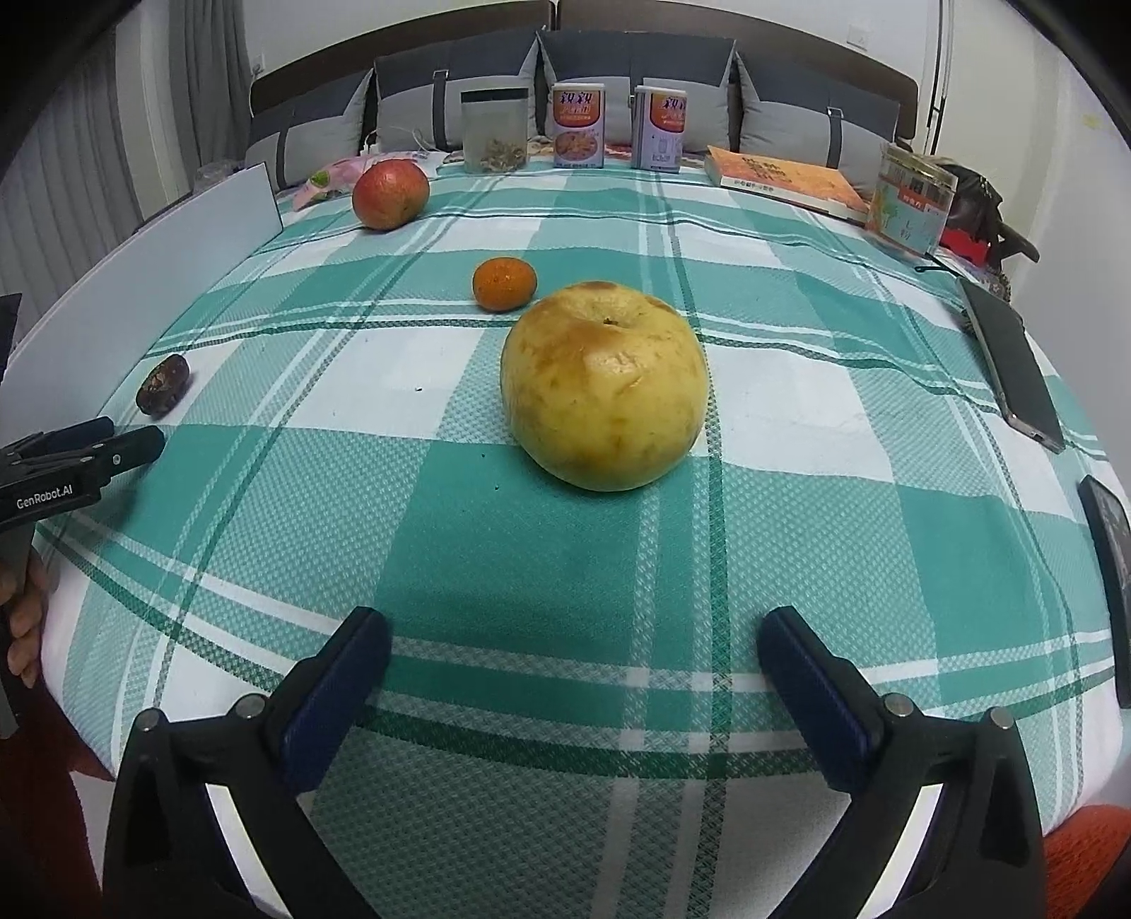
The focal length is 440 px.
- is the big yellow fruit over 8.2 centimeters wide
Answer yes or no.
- No.
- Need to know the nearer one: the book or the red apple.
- The red apple.
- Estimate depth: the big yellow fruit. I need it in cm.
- 10.3 centimeters.
